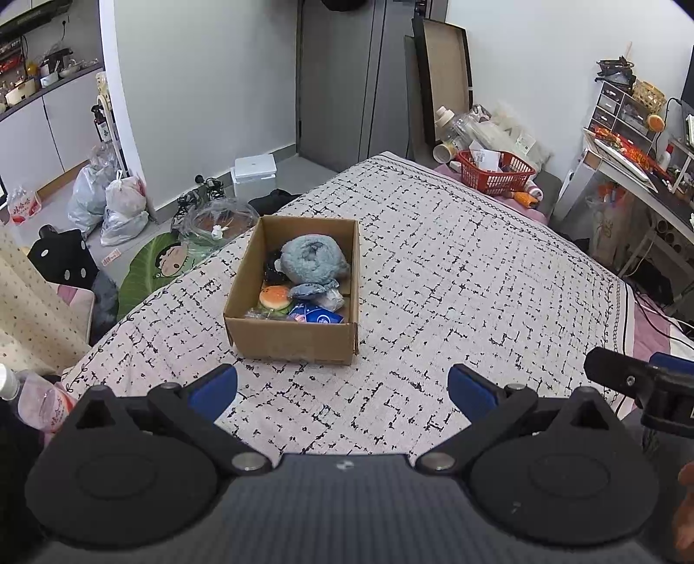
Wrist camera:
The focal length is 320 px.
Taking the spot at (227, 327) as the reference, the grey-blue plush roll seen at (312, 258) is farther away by 10.3 cm.
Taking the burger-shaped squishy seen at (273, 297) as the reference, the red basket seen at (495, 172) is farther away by 29.7 cm.
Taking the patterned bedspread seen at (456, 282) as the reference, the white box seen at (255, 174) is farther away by 79.8 cm.
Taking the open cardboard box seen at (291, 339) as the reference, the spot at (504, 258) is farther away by 20.3 cm.
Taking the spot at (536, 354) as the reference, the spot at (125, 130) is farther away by 56.2 cm.
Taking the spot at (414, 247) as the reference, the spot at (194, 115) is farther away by 55.8 cm.
